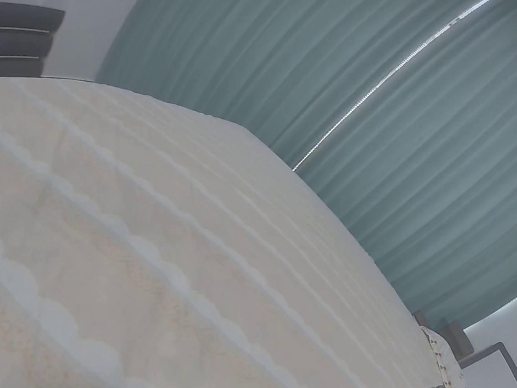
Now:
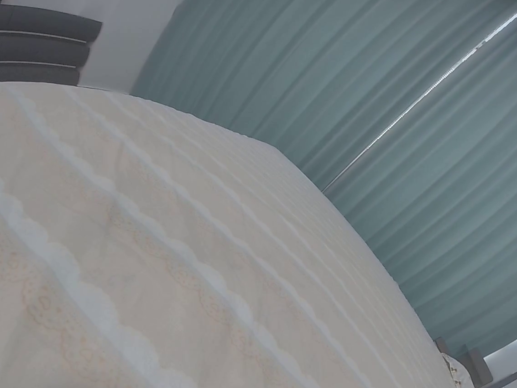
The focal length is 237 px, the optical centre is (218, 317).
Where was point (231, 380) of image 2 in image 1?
[159, 348]
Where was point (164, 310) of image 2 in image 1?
[88, 281]
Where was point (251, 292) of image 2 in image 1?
[191, 261]
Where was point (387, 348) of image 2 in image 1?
[356, 318]
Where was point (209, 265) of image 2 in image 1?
[144, 237]
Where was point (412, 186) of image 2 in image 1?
[385, 161]
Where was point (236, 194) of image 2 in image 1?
[187, 169]
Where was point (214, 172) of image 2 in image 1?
[164, 149]
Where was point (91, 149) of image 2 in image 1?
[32, 136]
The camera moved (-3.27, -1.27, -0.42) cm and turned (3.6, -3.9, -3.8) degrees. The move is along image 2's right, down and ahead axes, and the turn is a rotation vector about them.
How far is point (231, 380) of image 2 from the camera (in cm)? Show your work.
Same point in image 1: (159, 348)
Lens distortion: small
Without the rotation = (159, 348) rotated by (-3.6, 3.9, 3.8) degrees = (173, 359)
Parallax in x = 173 - 231 = -58 px
Pixels from centre = 173 - 218 = -45 px
Depth = (focal length * move right - pixels from centre * move ahead) / parallax = (237 * (-3.27) - (-45) * (-0.42)) / (-58) = (-774.99 - 18.9) / (-58) = -793.89 / (-58) = 13.7 cm
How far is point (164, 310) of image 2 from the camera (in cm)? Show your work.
Same point in image 1: (88, 281)
Lens distortion: too large to triangulate
Estimated depth ≈ 13.1 cm
